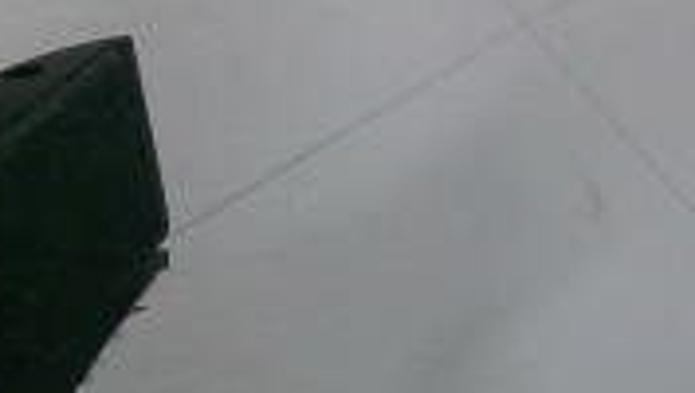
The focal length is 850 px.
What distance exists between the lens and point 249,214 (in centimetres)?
18.9

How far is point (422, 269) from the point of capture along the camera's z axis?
18.6cm

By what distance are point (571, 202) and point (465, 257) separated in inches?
1.16

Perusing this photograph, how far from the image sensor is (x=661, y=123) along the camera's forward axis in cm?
20.4

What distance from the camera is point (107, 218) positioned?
8.4 centimetres

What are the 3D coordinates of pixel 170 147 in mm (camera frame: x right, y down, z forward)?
(-37, -11, 194)

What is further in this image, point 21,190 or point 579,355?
point 579,355

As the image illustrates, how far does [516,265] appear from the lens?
0.613 ft

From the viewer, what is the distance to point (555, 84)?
207mm

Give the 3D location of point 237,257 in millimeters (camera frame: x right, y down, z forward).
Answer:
(-22, 12, 185)

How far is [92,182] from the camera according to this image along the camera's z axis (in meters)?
0.082

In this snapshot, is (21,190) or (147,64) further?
(147,64)

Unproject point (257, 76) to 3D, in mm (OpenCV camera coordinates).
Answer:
(-20, -28, 203)

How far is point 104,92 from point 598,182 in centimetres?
14.0

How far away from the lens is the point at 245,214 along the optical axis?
18.9 centimetres

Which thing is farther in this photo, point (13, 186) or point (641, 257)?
point (641, 257)

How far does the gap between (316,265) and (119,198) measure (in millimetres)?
101

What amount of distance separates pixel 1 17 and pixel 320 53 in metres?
0.070

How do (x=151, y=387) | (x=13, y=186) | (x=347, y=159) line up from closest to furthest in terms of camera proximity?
(x=13, y=186), (x=151, y=387), (x=347, y=159)

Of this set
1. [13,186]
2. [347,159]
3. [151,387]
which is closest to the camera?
[13,186]

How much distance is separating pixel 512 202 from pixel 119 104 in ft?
0.405

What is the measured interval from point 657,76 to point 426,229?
0.076 meters

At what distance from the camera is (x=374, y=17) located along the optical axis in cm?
21.2
